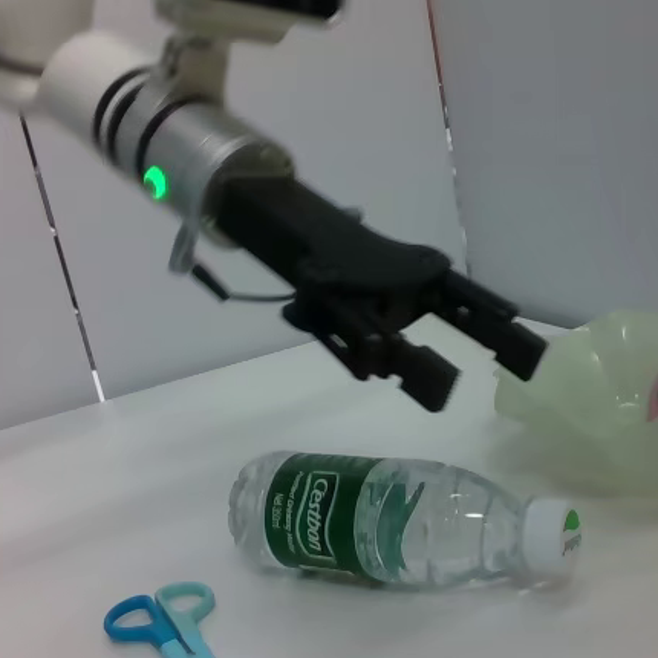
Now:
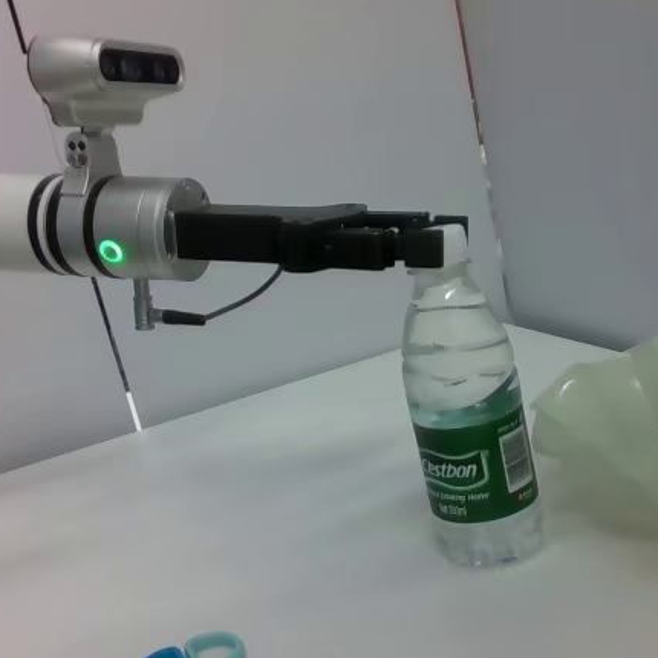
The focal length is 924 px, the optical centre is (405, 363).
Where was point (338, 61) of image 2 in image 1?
[308, 41]
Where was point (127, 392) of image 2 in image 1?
[93, 370]
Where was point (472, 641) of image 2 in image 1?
[435, 588]
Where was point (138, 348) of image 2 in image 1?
[102, 319]
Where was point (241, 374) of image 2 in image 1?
[204, 348]
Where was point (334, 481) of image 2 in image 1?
[299, 447]
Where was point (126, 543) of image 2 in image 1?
[92, 504]
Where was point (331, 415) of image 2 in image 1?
[295, 388]
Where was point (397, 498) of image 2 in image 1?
hidden
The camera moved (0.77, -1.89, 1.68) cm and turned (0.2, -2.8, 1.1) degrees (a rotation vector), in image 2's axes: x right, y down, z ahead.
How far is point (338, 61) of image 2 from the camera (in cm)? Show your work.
Same point in image 1: (308, 41)
Lens distortion: small
With the camera's turn undone = (308, 41) rotated by (-0.2, 2.8, -1.1) degrees = (347, 47)
Parallax in y = 47 − 61 = -14 px
Pixels from centre = 47 − 363 = -316 px
Depth = (focal length × move down − pixels from centre × move ahead) ÷ parallax = (924 × (-1.89) − (-316) × 1.68) ÷ (-14) = (-1746.36 − (-530.88)) ÷ (-14) = -1215.48 ÷ (-14) = 86.8 cm
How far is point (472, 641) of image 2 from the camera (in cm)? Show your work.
Same point in image 1: (435, 588)
Lens distortion: small
With the camera's turn undone = (435, 588) rotated by (-0.2, 2.8, -1.1) degrees = (485, 591)
Parallax in y = 591 − 641 = -50 px
Pixels from centre = 591 − 363 = 228 px
Depth = (focal length × move down − pixels from centre × move ahead) ÷ parallax = (924 × (-1.89) − 228 × 1.68) ÷ (-50) = (-1746.36 − 383.04) ÷ (-50) = -2129.4 ÷ (-50) = 42.6 cm
